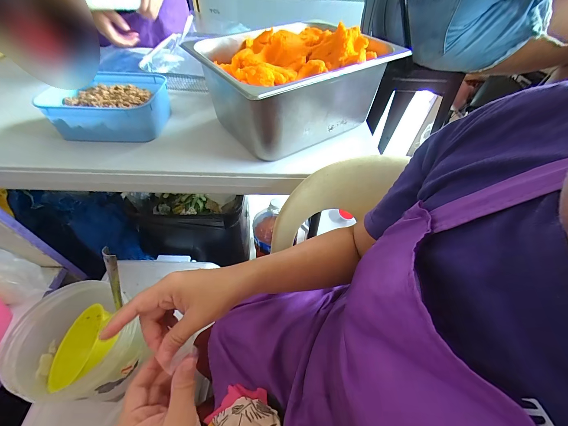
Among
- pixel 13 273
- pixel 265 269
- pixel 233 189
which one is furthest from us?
pixel 13 273

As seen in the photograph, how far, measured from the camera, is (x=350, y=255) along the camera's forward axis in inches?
14.38

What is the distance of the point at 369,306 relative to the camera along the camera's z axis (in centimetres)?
19.6

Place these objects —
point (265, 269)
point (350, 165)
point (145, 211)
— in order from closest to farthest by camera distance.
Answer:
point (265, 269)
point (350, 165)
point (145, 211)

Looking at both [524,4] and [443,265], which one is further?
[524,4]

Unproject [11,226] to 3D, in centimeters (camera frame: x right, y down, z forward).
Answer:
(-54.5, 2.7, 49.6)

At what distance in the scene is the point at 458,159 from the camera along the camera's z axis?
219mm

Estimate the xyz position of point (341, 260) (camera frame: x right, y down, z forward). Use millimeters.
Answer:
(83, 68, 360)

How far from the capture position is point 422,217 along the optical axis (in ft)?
0.702

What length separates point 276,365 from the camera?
0.404 m

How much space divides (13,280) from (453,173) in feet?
2.664

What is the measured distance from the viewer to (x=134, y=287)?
2.071ft

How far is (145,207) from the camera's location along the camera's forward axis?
2.316 feet

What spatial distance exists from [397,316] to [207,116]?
0.545 m

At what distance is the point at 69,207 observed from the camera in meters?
0.609

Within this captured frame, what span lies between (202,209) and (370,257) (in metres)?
0.585

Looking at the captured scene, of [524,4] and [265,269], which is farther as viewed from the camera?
[524,4]

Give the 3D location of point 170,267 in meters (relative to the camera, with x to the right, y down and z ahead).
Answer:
(-0.314, 0.149, 0.684)

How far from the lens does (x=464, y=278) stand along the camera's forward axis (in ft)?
0.512

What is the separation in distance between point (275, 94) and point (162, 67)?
486 millimetres

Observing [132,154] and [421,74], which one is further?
[421,74]

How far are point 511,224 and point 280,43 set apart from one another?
1.397ft

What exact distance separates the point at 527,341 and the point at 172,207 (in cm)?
74.7
